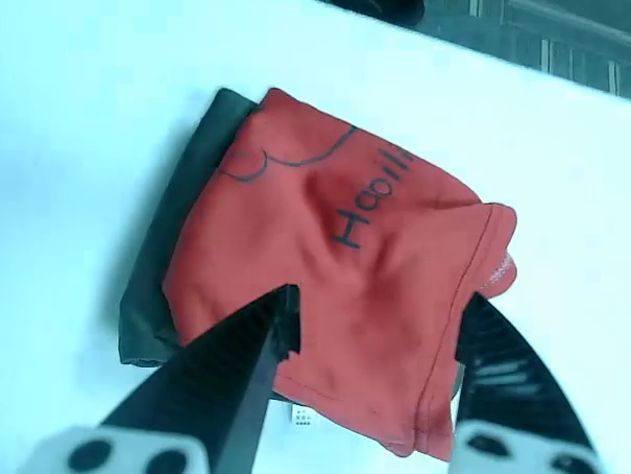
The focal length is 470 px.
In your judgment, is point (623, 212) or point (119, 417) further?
point (623, 212)

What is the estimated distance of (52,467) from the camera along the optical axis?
0.071 meters

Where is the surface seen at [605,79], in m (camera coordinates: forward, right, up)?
(1.317, 0.805, 0.436)

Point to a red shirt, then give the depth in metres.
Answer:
[347, 243], 0.238 metres

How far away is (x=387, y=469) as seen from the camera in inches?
11.27

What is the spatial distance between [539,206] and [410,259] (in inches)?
6.23

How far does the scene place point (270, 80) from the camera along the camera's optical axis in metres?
0.311

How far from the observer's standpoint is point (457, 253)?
244 millimetres

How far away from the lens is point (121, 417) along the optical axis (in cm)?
8.5

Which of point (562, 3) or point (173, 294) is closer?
point (173, 294)

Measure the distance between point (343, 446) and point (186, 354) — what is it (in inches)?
8.23

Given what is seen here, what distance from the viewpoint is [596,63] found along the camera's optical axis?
1.319m

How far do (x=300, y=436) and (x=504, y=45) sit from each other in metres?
1.266

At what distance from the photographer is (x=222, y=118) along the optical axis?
0.840 feet

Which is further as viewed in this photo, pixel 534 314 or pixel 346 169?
pixel 534 314

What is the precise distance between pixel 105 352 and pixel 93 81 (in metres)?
0.160

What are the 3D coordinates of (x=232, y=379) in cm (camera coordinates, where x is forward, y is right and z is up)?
(9.6, -1.7, -2.9)

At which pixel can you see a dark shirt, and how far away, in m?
(159, 238), 0.241 m

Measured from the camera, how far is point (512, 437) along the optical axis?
77 millimetres
